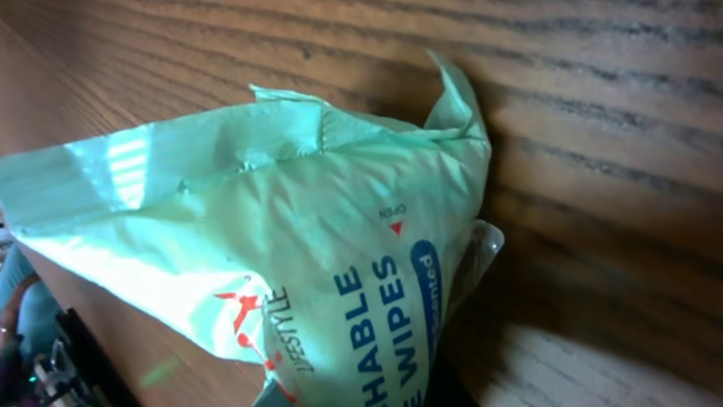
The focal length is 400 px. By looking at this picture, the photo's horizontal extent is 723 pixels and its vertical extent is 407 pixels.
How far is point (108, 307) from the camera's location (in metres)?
0.369

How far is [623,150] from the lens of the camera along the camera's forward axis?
0.220 ft

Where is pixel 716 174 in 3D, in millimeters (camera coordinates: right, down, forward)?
(55, -4, 60)

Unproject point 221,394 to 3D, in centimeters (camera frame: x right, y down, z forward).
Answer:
(-8.5, 11.6, 24.3)

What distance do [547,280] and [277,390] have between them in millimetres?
58

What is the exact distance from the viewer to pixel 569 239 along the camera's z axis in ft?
0.256

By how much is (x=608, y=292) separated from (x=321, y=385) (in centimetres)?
5.7

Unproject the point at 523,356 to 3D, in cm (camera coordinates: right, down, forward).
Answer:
(3.9, 3.6, 9.4)

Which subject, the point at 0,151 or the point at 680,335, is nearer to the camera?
the point at 680,335

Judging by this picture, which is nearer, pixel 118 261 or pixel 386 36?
pixel 118 261

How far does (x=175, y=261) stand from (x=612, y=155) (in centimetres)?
7.5

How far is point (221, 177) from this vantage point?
0.068 metres

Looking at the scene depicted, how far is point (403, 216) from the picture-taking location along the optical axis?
0.224 feet

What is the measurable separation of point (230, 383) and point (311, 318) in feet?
0.646

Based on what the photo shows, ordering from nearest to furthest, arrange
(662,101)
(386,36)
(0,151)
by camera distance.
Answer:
1. (662,101)
2. (386,36)
3. (0,151)

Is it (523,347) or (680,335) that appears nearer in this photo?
(680,335)

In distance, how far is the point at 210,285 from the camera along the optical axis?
62 millimetres

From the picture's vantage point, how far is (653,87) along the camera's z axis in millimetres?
61

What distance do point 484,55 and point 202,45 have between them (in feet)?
0.330

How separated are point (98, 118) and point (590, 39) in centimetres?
24.0

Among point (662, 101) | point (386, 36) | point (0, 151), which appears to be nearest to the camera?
point (662, 101)

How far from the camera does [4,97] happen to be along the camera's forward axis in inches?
13.69

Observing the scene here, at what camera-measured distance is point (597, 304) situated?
0.258ft
